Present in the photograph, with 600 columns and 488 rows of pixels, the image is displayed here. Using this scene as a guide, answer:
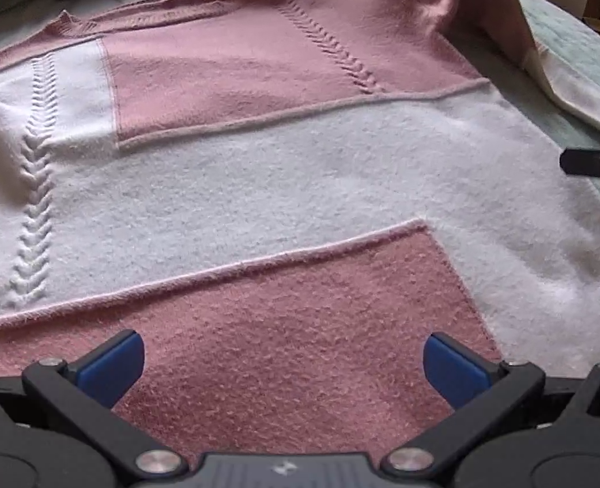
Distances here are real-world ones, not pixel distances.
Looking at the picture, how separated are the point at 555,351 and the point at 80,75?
37.0 centimetres

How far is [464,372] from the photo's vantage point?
0.113 meters

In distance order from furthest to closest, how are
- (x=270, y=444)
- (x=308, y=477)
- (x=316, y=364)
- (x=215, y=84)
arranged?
1. (x=215, y=84)
2. (x=316, y=364)
3. (x=270, y=444)
4. (x=308, y=477)

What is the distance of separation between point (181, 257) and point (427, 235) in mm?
121

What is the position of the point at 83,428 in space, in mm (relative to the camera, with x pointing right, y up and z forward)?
(-39, -34, 66)

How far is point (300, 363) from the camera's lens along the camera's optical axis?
16.6cm

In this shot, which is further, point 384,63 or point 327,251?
point 384,63

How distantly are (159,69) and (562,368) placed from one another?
1.051ft

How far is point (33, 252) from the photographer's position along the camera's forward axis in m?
0.185

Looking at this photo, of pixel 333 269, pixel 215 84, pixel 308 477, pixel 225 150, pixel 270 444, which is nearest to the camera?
pixel 308 477

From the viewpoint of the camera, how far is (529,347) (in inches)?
7.04

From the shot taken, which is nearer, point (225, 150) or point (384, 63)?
point (225, 150)

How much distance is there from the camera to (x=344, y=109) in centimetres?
27.1

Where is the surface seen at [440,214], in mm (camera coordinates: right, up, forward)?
(75, 16, 221)

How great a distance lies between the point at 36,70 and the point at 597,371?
1.351ft

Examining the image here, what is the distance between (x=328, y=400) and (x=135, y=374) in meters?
0.073

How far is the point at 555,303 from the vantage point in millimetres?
194

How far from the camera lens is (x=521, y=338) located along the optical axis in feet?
0.593

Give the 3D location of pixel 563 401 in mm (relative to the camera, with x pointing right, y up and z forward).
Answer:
(62, -37, 82)

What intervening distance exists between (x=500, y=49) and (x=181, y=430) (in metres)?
0.434

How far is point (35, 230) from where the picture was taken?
19.6cm

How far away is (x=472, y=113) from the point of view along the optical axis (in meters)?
0.284

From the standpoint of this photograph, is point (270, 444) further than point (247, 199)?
No
